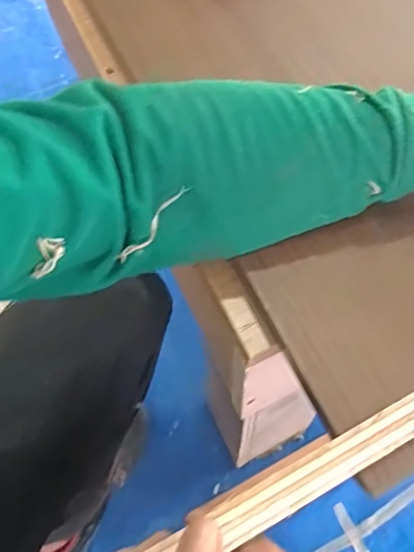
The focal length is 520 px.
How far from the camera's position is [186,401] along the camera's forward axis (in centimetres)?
95.4

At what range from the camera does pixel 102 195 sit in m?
0.266

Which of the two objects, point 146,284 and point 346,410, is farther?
point 146,284

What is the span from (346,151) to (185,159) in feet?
0.307

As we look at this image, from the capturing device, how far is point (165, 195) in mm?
291

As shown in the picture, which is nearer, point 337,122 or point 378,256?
point 337,122

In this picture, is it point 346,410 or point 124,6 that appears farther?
point 124,6

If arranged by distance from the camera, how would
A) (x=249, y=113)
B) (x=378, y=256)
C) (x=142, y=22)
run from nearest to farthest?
(x=249, y=113)
(x=378, y=256)
(x=142, y=22)

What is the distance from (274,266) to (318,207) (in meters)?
0.050

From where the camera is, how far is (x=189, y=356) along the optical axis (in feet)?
3.126

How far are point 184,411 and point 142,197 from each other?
72.0cm

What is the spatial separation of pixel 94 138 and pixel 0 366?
327 millimetres

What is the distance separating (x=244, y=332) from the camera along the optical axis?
34.2 cm

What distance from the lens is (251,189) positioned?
0.983 ft

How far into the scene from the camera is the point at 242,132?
0.929 feet

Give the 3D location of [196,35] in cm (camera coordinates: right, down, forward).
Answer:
(-1.1, -24.3, 50.0)

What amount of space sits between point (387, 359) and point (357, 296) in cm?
4.3

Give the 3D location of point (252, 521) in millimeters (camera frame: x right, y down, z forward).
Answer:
(23, 118, 272)

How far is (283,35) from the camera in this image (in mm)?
473

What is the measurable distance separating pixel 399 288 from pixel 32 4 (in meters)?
1.518

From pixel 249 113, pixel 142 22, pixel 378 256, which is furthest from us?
pixel 142 22

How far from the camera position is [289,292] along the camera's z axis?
1.092ft

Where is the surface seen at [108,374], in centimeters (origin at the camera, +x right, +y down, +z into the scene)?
(-9.5, 9.3, 53.9)
